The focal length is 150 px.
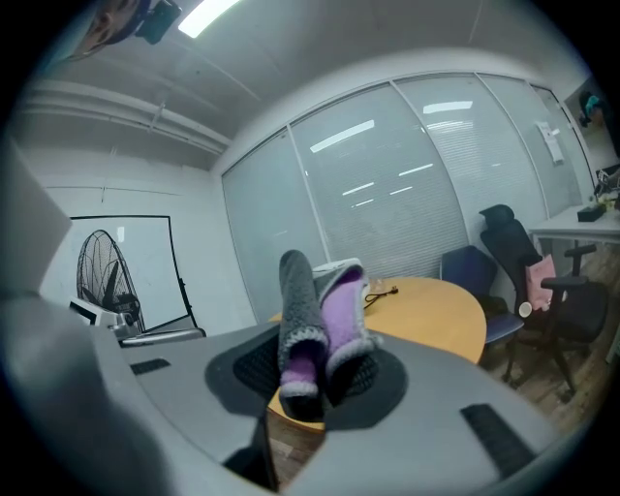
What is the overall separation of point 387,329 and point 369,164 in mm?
1110

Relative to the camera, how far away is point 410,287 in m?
0.699

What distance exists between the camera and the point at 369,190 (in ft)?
3.368

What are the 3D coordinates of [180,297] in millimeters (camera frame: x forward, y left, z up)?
(970, 1112, -430)

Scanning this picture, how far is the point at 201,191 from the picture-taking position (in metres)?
1.597

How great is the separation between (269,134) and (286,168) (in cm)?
50.8

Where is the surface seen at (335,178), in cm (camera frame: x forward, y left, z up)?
(112.2, -20.2, 56.3)

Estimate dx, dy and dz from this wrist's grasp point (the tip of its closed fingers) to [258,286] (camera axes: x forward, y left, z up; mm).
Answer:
(1434, 577, -376)

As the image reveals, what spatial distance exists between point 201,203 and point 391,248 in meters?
2.146

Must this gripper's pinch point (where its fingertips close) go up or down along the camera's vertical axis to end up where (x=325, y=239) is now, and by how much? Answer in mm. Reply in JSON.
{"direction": "up", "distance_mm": 117}

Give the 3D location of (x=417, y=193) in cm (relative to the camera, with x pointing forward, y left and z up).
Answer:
(88.9, -76.6, 39.3)

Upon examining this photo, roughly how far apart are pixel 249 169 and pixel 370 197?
1342 millimetres

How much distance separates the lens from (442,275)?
0.758m

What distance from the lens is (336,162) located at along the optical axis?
3.626 feet

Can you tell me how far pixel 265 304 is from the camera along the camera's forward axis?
59.75 inches

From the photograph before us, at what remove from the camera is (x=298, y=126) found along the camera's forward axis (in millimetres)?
1212

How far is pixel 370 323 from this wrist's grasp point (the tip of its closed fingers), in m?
0.523

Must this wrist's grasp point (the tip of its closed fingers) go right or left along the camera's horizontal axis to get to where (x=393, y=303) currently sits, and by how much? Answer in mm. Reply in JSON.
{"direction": "right", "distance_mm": 387}

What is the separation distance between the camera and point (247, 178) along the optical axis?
1.499 metres

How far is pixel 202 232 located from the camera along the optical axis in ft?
5.001

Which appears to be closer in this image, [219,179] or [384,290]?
[384,290]

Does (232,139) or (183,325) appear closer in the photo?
(183,325)

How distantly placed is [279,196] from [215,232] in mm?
1004

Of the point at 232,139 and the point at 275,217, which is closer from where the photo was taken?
the point at 275,217

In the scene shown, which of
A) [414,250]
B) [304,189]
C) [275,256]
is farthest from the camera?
[275,256]

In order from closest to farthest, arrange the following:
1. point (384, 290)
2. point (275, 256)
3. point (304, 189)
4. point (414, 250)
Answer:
point (384, 290)
point (414, 250)
point (304, 189)
point (275, 256)

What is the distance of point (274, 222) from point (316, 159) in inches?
27.46
